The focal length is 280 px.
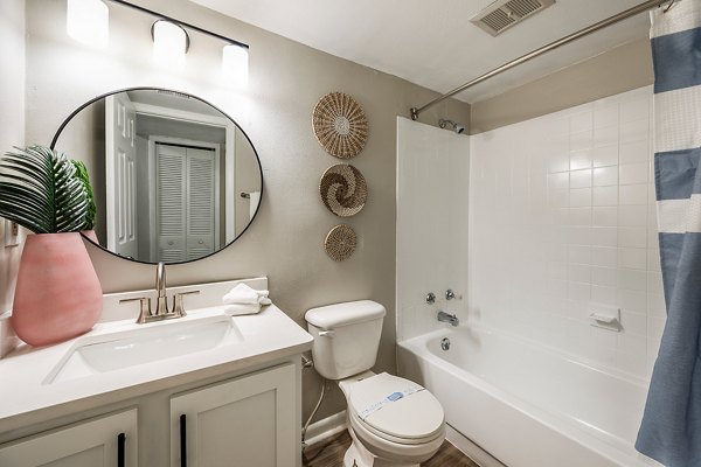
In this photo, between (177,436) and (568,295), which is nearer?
(177,436)

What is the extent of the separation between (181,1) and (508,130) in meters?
2.08

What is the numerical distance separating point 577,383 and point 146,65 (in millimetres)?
2740

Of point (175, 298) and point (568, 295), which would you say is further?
point (568, 295)

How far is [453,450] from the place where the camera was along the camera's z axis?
5.13 feet

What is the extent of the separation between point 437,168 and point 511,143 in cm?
55

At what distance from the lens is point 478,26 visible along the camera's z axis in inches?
55.2

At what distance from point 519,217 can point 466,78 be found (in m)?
1.03

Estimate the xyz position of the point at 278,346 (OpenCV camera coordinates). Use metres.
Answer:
(-0.23, 0.37, 0.92)

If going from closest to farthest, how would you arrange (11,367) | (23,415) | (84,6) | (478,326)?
(23,415) → (11,367) → (84,6) → (478,326)

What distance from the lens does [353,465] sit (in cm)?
133

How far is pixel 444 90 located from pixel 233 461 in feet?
7.79

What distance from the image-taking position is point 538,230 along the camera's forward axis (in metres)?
1.91

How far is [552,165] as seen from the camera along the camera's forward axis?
6.02 ft

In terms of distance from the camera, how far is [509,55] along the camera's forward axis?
1666 millimetres

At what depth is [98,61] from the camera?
1.09m

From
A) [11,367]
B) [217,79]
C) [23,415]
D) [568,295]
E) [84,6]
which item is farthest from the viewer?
[568,295]

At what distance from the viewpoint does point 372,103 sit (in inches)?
70.2

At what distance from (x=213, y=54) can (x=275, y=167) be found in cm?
56

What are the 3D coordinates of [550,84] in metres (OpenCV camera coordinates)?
(1.31, -0.97, 1.84)

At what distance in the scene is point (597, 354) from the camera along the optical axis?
64.6 inches

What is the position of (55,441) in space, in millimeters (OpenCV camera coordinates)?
(-670, 474, 642)

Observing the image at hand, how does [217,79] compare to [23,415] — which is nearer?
[23,415]
